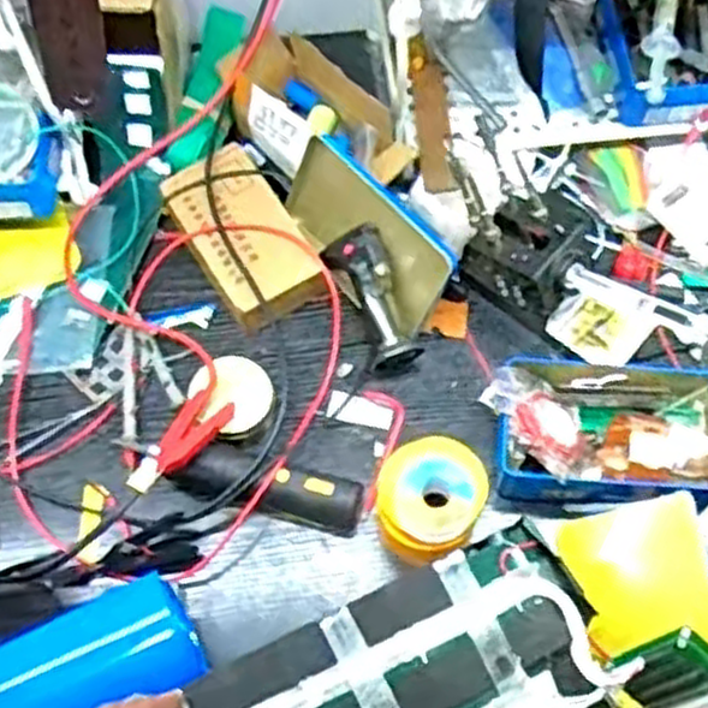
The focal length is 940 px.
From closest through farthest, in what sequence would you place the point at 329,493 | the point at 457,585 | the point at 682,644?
the point at 682,644 < the point at 457,585 < the point at 329,493

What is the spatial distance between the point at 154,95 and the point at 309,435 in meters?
0.324

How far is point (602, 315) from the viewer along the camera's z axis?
78.6 centimetres

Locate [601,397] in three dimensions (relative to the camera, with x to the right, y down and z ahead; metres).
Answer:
(0.200, 0.035, 0.747)

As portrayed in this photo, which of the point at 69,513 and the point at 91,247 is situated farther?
the point at 91,247

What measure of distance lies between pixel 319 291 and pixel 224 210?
107 mm

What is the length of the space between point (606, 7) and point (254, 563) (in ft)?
1.966

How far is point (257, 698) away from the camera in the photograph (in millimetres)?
578

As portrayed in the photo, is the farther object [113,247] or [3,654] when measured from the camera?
[113,247]

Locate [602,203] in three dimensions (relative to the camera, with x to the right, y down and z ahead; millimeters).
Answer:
(225, -135, 845)

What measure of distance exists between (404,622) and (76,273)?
16.74 inches

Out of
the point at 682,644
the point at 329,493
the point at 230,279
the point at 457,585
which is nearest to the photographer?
the point at 682,644

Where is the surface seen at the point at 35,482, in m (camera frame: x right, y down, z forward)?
(-0.256, 0.104, 0.758)

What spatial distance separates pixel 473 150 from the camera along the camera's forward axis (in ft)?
2.801

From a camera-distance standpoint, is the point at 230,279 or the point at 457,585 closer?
the point at 457,585

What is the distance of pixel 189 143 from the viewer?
0.844 m

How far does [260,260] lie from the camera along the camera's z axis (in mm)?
802

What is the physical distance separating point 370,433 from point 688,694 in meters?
0.317

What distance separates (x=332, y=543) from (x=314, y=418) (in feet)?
0.338

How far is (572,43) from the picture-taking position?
862mm

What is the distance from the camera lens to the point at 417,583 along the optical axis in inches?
23.91

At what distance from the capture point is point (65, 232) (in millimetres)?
837

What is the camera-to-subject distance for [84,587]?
2.293 feet
